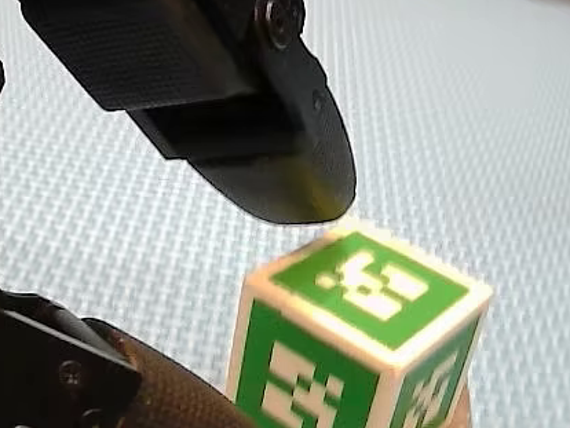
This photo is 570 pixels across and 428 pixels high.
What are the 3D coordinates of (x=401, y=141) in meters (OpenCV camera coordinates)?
(0.038, -0.024, 0.302)

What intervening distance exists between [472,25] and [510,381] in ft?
0.94

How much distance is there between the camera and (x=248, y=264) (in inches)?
8.75

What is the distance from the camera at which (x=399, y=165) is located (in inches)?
11.21

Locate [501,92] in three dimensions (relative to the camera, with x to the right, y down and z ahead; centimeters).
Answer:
(8.8, -4.9, 36.3)

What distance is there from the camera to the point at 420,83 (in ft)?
1.17

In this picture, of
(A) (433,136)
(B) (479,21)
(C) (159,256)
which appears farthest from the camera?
(B) (479,21)

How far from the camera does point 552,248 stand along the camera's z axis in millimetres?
253

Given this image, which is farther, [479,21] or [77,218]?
[479,21]

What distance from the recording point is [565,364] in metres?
0.20

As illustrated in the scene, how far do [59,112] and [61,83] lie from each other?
25 mm

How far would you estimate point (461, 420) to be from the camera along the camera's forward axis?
0.591ft

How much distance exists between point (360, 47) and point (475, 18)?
105mm

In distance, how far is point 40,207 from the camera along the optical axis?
23.3 centimetres

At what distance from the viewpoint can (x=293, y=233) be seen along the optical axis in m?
0.24

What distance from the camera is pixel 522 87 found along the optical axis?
0.37 metres

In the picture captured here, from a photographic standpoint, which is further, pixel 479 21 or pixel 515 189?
pixel 479 21

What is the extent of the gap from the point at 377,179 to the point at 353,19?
0.537 feet

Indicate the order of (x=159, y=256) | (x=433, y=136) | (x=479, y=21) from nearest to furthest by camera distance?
1. (x=159, y=256)
2. (x=433, y=136)
3. (x=479, y=21)

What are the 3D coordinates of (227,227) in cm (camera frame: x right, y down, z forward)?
(-1.4, 0.3, 23.7)

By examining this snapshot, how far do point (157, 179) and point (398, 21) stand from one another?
0.703 feet

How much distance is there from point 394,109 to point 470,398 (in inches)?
6.23
